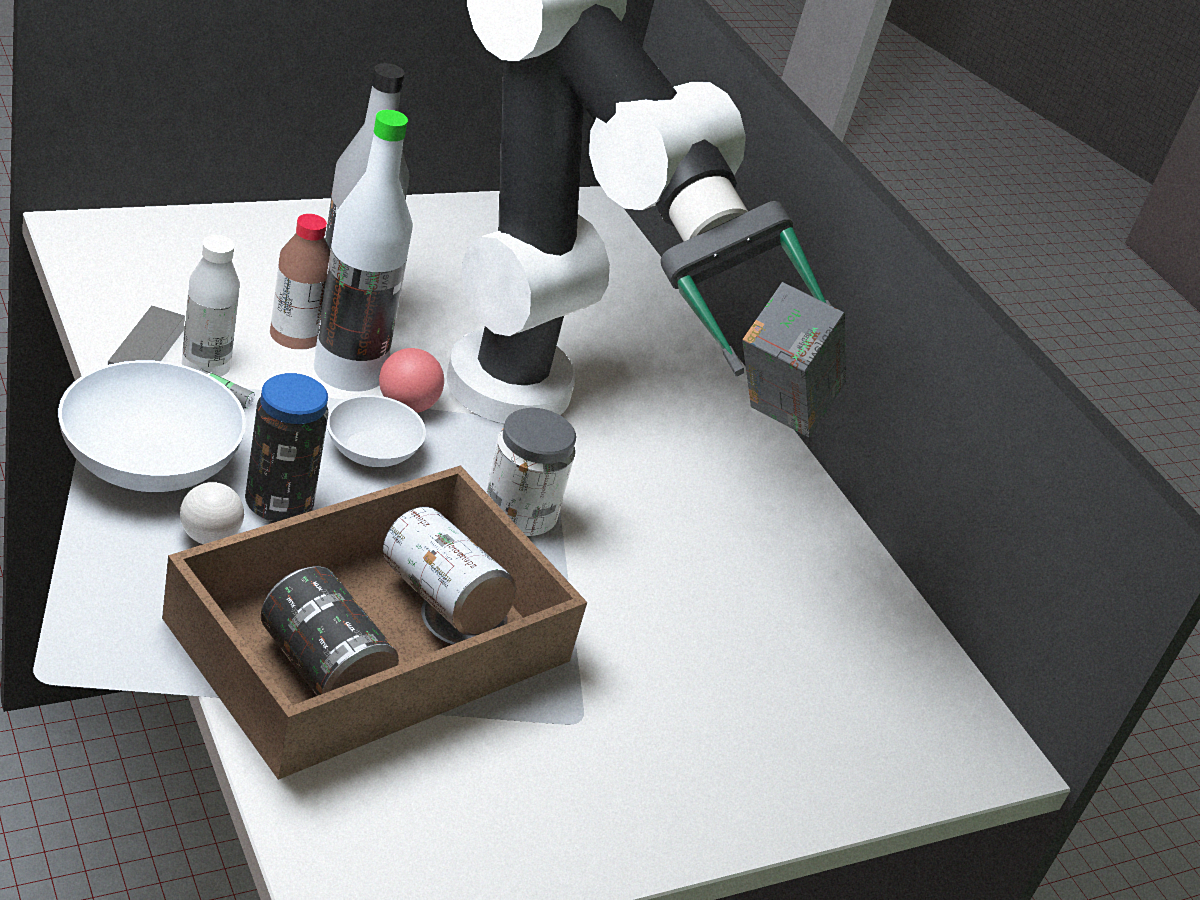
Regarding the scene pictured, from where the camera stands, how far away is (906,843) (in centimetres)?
153.7

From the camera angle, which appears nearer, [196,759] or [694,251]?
[694,251]

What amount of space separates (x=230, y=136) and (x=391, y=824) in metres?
0.911

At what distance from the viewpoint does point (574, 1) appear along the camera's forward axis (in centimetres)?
161.8

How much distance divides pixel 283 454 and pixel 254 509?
8.0cm

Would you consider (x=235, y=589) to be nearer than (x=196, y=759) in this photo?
Yes

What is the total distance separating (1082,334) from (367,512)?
264.2cm

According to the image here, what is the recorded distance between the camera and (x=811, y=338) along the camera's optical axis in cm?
151.3

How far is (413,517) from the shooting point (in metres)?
1.580

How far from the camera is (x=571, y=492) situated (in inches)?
69.98

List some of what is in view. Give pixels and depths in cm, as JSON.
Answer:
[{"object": "can", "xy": [449, 571], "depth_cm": 152.6}, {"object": "ball", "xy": [412, 378], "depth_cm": 177.3}]

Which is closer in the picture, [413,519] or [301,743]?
[301,743]

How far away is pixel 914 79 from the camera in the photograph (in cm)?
474.1

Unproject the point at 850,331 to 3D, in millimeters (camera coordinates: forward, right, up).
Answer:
(1833, 260, 123)

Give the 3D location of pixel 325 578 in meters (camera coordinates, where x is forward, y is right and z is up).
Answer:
(1.497, -0.233, -0.109)

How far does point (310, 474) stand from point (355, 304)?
218mm

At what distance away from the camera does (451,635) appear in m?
1.574

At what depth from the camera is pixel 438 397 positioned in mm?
1801
